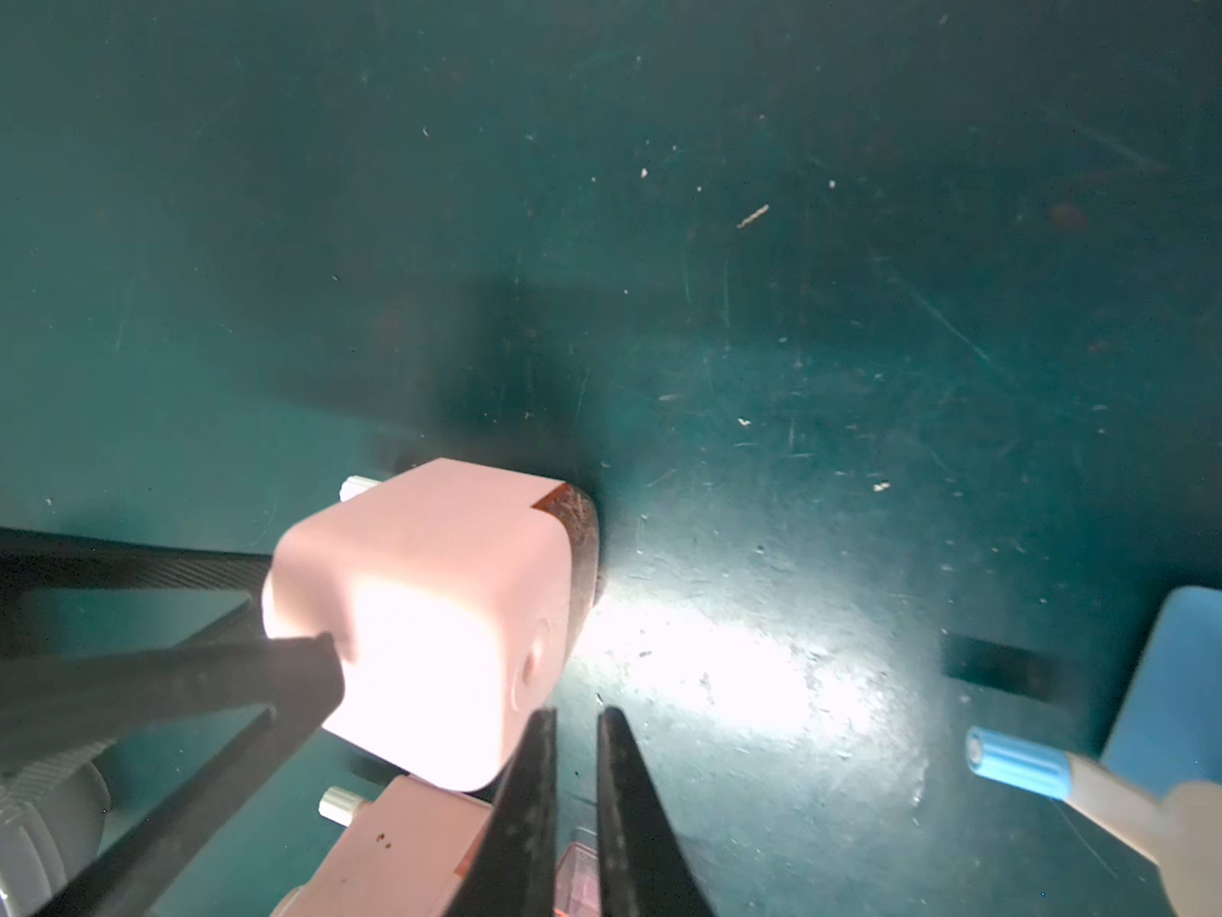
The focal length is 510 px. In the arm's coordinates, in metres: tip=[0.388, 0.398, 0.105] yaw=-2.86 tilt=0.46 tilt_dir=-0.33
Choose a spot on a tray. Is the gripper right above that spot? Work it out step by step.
Tray: at (574, 528)
Going straight down, the gripper lands at: (656, 558)
Error right in the picture ≈ -0.021 m
Error up in the picture ≈ 0.015 m
Picture right, in the arm's axes = (cos(yaw), sin(yaw)) = (cos(-2.86), sin(-2.86)) = (-0.961, -0.278)
Picture up, in the arm's axes = (-sin(yaw), cos(yaw)) = (0.278, -0.961)
Move = error right * picture right + error up * picture up = -0.021 * (-0.961, -0.278) + 0.015 * (0.278, -0.961) = (0.024, -0.009) m
Target = tip + move = (0.388, 0.398) + (0.024, -0.009) = (0.412, 0.389) m
Length of the move = sqrt(0.024^2 + (-0.009)^2) = 0.026 m
Lined up (within 0.02 m)? 0.026 >= 0.02, so no
